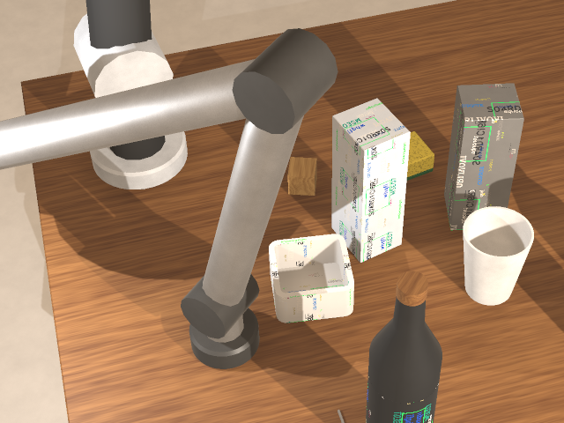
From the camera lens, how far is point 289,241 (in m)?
1.357

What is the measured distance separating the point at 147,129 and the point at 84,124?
7.4 cm

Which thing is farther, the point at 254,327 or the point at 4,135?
the point at 254,327

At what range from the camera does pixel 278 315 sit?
4.353 feet

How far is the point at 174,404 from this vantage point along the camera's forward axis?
125.2 cm

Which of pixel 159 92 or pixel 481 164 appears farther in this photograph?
pixel 481 164

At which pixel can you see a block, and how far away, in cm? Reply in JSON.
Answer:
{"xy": [302, 175], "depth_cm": 146.2}

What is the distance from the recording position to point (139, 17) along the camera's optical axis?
1336 millimetres

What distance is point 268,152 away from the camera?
38.13 inches

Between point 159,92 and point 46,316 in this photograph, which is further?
point 46,316

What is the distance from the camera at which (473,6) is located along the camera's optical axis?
5.879ft

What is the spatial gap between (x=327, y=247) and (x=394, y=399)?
1.124 ft

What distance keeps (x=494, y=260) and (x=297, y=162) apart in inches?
13.88

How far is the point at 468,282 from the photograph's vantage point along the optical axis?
1.332 metres

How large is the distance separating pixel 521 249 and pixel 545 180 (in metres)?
0.217

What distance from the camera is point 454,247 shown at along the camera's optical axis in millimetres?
1411

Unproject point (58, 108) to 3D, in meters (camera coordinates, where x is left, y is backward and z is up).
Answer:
(0.229, -1.050, 0.105)

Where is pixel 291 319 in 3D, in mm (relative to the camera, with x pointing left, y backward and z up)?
(-12, -1326, -140)

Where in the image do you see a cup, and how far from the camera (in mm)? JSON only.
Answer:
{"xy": [496, 240], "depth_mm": 1343}
